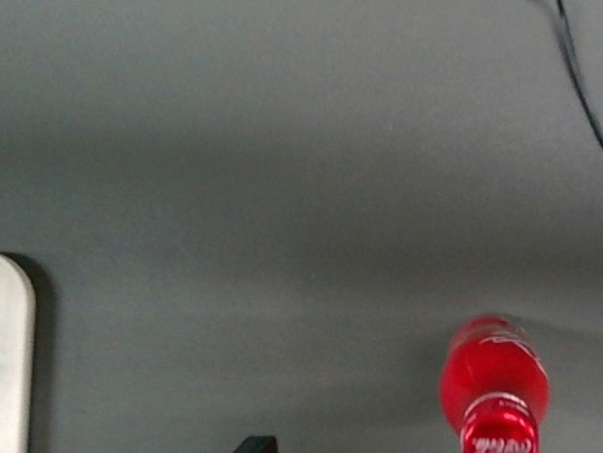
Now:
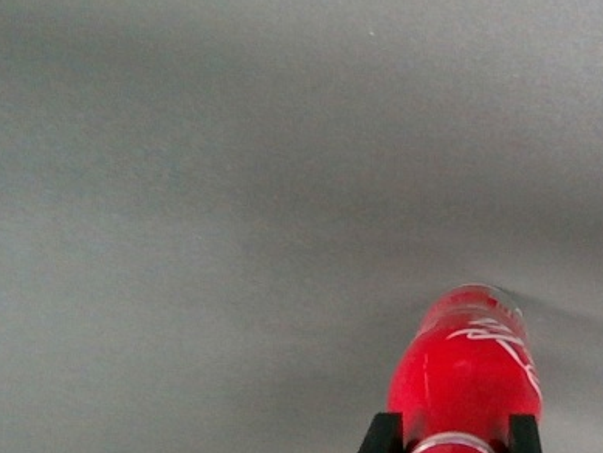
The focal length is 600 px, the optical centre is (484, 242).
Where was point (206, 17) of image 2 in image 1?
[263, 125]
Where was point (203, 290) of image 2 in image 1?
[272, 336]
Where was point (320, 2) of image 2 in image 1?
[349, 107]
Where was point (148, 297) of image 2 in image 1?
[228, 344]
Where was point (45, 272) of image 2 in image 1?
[146, 332]
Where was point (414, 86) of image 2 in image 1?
[426, 164]
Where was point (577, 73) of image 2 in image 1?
[549, 144]
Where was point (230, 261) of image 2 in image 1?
[292, 311]
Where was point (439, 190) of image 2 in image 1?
[451, 241]
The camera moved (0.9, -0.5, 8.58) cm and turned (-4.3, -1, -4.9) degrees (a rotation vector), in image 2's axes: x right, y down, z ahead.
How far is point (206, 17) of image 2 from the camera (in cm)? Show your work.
Match in image 1: (263, 125)
Lens distortion: small
Without the rotation = (263, 125) rotated by (4.3, 1, 4.9) degrees = (284, 60)
Parallax in x = 284 - 206 = 78 px
Pixels from centre = 284 - 484 = -200 px
Depth = (focal length * move right - pixels from centre * move ahead) / parallax = (600 * 0.9 - (-200) * 8.58) / 78 = (540 - (-1716)) / 78 = 2256 / 78 = 28.9 cm
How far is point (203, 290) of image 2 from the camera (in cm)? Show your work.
Match in image 1: (272, 336)
Lens distortion: small
Without the rotation = (272, 336) rotated by (4.3, 1, 4.9) degrees = (280, 272)
Parallax in x = 280 - 203 = 77 px
Pixels from centre = 280 - 484 = -204 px
Depth = (focal length * move right - pixels from centre * move ahead) / parallax = (600 * 0.9 - (-204) * 8.58) / 77 = (540 - (-1750.32)) / 77 = 2290.32 / 77 = 29.7 cm
